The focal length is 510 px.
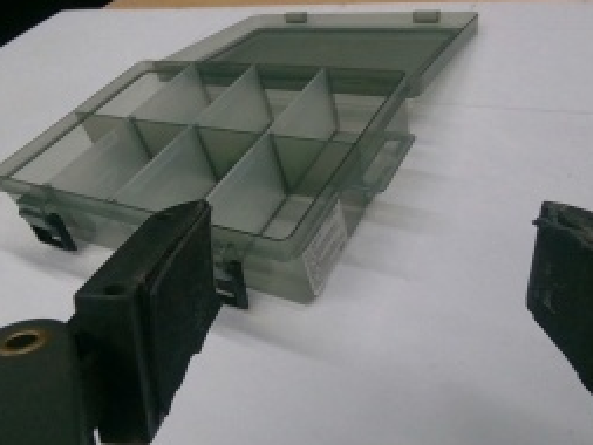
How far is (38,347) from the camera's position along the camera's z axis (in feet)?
0.217

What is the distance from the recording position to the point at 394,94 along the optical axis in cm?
24.9

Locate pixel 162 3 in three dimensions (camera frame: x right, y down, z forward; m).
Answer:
(-0.156, -0.259, 0.611)

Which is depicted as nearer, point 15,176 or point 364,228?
point 364,228

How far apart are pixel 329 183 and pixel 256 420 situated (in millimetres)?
95

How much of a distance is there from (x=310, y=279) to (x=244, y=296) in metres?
0.030

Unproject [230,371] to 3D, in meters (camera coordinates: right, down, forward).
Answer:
(-0.026, 0.059, 0.205)

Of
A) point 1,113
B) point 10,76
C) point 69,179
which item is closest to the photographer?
point 69,179

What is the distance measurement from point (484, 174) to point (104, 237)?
0.197 m

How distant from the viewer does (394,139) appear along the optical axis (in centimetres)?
22.9

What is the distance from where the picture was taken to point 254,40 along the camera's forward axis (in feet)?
1.419

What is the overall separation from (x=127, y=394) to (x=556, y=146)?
0.247 metres

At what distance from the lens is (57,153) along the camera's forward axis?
1.027ft

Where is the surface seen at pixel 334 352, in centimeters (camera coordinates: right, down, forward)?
(1.5, 5.1, 19.8)

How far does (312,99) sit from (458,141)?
8.3cm

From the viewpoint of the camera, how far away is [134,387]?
7.1 centimetres

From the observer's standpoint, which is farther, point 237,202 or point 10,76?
point 10,76

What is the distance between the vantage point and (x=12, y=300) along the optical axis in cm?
26.9

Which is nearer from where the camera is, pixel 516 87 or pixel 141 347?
pixel 141 347

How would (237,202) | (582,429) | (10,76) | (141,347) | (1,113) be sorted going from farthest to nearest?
(10,76)
(1,113)
(237,202)
(582,429)
(141,347)

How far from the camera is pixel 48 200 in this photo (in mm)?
264

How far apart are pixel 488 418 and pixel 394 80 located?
0.174 meters

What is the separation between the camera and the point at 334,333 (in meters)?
0.205
